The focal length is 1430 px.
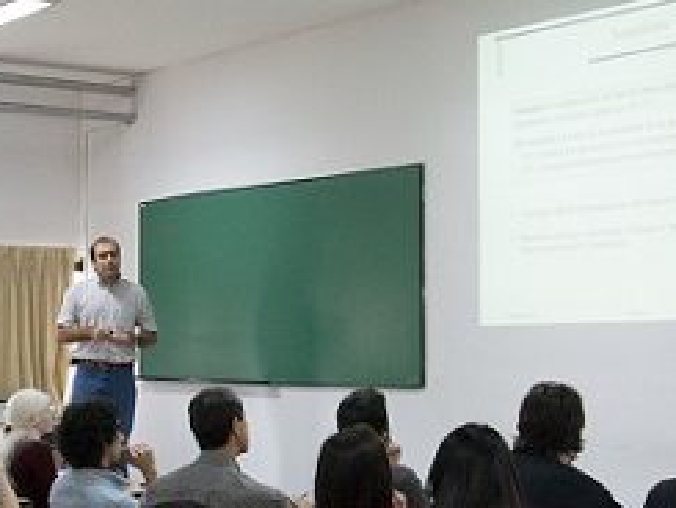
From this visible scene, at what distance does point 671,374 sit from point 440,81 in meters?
2.32

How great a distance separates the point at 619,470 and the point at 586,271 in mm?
1053

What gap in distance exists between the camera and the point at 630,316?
288 inches

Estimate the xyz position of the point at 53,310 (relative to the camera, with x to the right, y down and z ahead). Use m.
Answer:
(-2.16, 0.43, 10.87)

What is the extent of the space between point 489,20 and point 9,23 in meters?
3.12

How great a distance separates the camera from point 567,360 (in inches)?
301

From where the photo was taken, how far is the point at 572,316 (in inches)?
300

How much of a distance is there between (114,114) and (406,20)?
3.07 m

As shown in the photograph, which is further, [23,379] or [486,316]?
[23,379]

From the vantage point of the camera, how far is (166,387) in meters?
10.5

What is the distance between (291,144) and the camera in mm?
9414

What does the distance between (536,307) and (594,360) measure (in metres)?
0.50

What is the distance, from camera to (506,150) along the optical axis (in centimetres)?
796

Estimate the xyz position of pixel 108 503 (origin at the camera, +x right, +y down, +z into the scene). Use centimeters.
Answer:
(-83, 91, 516)

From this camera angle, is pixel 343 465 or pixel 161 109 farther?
pixel 161 109

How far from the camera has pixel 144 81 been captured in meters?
10.8

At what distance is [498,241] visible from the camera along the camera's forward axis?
803 cm

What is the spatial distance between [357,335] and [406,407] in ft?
1.97

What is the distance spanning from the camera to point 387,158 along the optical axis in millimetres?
8727

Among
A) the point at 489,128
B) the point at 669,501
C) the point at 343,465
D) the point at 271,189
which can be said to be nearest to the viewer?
the point at 343,465

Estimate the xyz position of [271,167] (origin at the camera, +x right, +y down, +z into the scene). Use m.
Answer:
(-0.44, -0.58, 9.56)

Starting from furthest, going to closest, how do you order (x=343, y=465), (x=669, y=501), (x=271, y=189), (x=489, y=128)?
(x=271, y=189)
(x=489, y=128)
(x=669, y=501)
(x=343, y=465)
